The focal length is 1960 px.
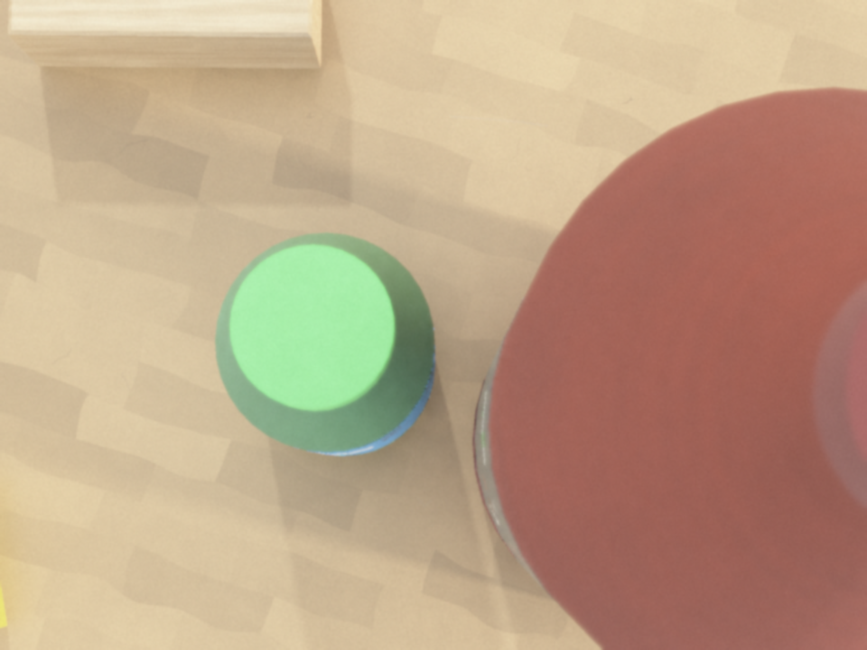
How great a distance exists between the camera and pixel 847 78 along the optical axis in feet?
1.637

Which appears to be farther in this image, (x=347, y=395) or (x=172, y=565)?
(x=172, y=565)

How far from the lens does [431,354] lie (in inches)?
15.70

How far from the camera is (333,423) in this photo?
1.262 feet

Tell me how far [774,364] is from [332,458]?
290mm

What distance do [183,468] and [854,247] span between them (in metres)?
0.302

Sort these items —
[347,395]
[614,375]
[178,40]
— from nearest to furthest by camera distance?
1. [614,375]
2. [347,395]
3. [178,40]

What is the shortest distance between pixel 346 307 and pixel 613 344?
126 millimetres

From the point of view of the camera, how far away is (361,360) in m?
0.359

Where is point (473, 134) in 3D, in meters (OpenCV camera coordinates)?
(0.010, -0.048, 0.498)

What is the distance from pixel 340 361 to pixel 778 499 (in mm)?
156

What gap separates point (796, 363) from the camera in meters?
0.206

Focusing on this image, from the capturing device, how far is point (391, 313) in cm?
36.0

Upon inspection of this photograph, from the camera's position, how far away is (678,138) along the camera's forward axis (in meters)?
0.259

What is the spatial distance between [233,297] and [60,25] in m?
0.105

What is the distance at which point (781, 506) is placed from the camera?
0.699ft

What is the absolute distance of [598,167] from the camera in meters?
0.497

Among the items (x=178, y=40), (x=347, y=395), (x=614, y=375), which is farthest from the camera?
(x=178, y=40)

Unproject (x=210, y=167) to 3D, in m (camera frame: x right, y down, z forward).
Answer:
(-0.056, -0.040, 0.498)

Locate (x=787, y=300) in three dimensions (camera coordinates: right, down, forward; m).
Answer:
(0.038, -0.003, 0.213)

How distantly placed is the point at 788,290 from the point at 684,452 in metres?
0.023

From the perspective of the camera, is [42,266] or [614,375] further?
[42,266]
